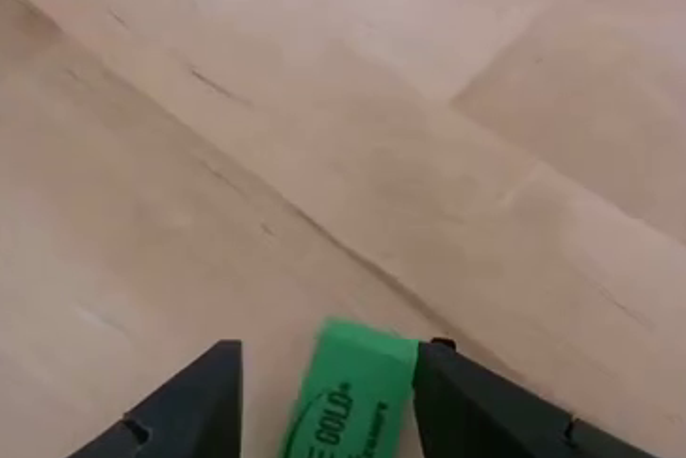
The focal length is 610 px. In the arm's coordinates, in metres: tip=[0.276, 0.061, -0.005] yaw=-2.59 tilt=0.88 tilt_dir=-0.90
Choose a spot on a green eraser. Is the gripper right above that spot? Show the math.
Green eraser: pixel (332, 449)
Spot straight below the gripper: (339, 375)
Error right in the image ≈ -0.001 m
Error up in the image ≈ -0.013 m
Image right, in the arm's axes = (cos(yaw), sin(yaw)) = (cos(-2.59), sin(-2.59)) = (-0.852, -0.524)
Image up, in the arm's axes = (-sin(yaw), cos(yaw)) = (0.524, -0.852)
Move = error right × image right + error up × image up = -0.001 × (-0.852, -0.524) + (-0.013) × (0.524, -0.852) = (-0.006, 0.012) m
New position = tip + move = (0.276, 0.061) + (-0.006, 0.012) = (0.270, 0.073) m
Length of the move = √((-0.006)² + 0.012²) = 0.013 m
Lined up (within 0.02 m)? 0.013 < 0.02, so yes
